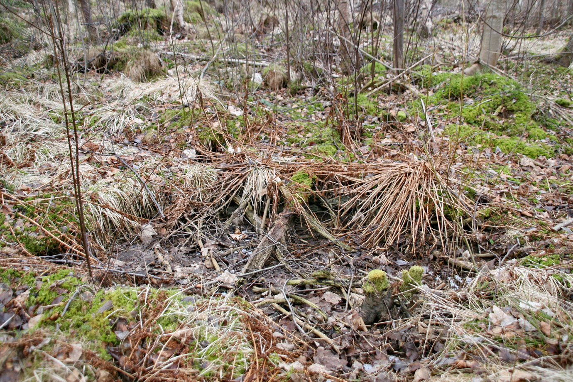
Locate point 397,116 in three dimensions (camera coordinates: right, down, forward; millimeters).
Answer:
(1718, -1164, 5059)

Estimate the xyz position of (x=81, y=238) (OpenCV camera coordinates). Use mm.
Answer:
(-1860, 432, 2957)

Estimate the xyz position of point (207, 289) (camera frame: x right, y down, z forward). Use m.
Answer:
(-0.65, 0.80, 2.66)

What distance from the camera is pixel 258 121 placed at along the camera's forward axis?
490 cm

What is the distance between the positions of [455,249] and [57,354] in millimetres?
3223

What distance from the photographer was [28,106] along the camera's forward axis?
15.1ft

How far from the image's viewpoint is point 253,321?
2.19m

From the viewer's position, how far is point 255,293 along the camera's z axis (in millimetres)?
2830

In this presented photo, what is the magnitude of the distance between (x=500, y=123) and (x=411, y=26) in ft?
15.0

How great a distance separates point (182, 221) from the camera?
359cm

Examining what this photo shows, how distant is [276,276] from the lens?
3.08 metres

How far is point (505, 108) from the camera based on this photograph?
201 inches

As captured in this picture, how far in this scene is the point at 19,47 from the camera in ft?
20.3

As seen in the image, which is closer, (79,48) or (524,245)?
(524,245)

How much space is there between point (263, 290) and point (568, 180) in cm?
372

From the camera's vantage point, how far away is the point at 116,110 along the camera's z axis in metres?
4.84

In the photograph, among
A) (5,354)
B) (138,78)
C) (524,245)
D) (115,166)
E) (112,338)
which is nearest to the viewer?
(5,354)

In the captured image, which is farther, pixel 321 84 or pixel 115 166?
pixel 321 84

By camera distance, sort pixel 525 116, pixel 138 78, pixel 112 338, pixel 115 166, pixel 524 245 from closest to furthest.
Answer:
1. pixel 112 338
2. pixel 524 245
3. pixel 115 166
4. pixel 525 116
5. pixel 138 78

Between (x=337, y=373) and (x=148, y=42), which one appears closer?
(x=337, y=373)

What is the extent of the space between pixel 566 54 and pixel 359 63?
445cm

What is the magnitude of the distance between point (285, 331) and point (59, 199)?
2496mm

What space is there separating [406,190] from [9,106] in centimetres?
532
